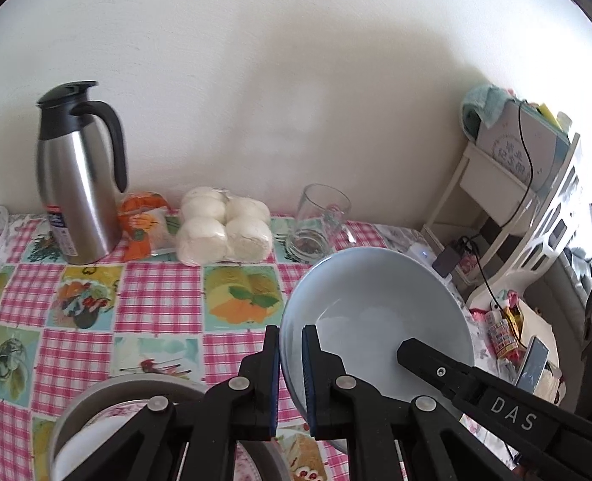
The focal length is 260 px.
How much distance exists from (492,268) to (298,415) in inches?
28.53

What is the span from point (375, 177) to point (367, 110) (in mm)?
167

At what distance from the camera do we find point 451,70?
0.41 metres

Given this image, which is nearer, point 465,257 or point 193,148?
point 193,148

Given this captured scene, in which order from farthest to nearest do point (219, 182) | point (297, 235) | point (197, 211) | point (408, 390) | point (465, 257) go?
point (465, 257) > point (219, 182) > point (297, 235) > point (197, 211) > point (408, 390)

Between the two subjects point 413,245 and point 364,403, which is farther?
point 413,245

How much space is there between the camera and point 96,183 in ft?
0.94

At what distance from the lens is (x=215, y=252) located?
0.37 m

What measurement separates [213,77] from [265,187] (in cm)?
25.1

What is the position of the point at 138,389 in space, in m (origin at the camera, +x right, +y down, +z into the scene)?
(-0.149, 0.137, 0.183)

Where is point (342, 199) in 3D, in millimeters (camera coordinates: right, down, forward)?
(78, -69, 431)

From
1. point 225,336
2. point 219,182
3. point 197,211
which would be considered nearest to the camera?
point 225,336

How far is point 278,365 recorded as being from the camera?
0.304ft

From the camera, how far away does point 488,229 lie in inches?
29.78

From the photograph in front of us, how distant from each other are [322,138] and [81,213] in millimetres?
443

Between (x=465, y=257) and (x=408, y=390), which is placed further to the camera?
(x=465, y=257)

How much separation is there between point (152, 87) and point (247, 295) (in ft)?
1.26

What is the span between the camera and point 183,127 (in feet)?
1.32

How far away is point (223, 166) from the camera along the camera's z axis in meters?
0.48

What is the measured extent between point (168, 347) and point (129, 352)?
53 mm

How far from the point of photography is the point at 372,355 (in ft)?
0.48

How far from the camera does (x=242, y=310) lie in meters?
0.34

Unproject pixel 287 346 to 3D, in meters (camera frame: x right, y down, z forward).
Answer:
(-0.004, 0.048, 0.112)
